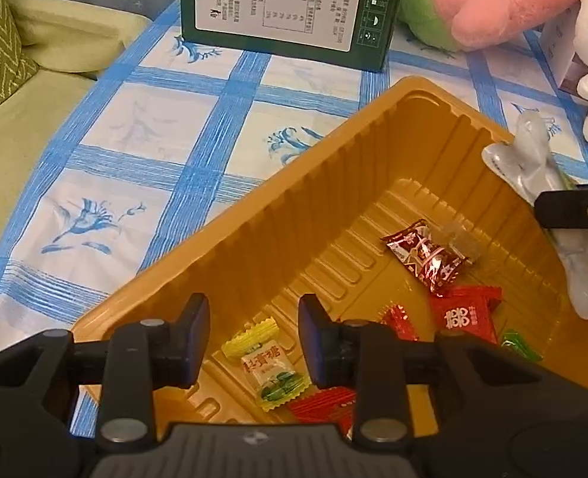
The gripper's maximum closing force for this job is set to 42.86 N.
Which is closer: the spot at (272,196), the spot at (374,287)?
spot at (272,196)
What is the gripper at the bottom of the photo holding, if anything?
It doesn't appear to be holding anything, as its fingers are open above the tray.
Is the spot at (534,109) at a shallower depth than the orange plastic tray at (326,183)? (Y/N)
N.
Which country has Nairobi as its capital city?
Nairobi is the capital of Kenya.
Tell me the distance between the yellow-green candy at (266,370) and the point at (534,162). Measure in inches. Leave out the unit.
7.1
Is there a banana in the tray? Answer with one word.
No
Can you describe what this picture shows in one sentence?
A black gripper is above an orange plastic tray holding several small wrapped items, on a table with a blue and white checked cloth.
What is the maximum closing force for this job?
42.86 N
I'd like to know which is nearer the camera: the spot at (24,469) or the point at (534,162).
spot at (24,469)
